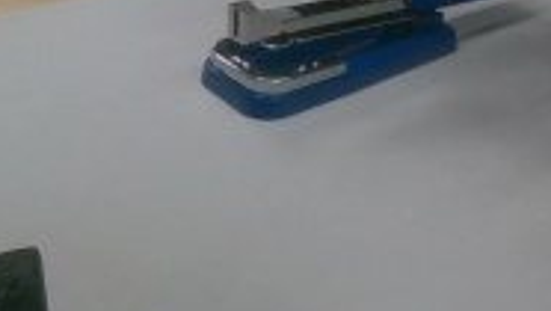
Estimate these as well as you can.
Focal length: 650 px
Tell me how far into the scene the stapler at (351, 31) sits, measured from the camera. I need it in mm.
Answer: 312 mm.
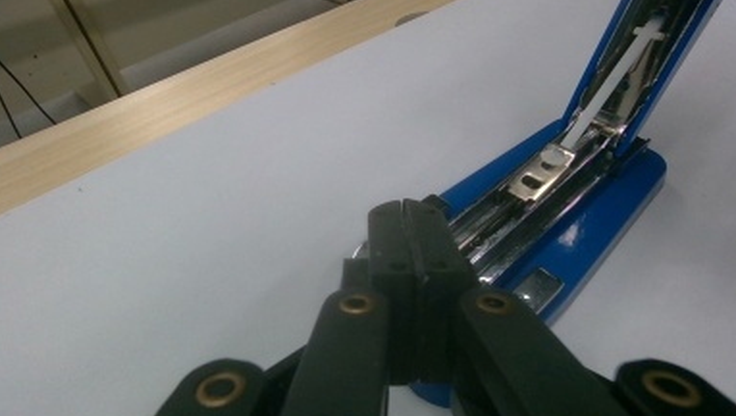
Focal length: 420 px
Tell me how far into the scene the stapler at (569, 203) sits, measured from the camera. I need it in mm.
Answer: 135 mm.
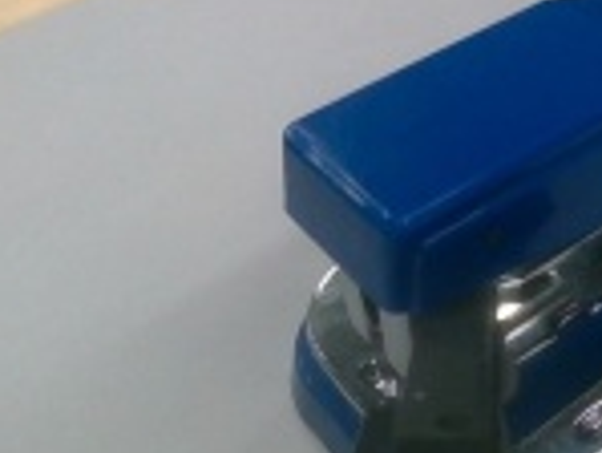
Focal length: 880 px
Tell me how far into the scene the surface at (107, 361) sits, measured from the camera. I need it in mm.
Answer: 157 mm.
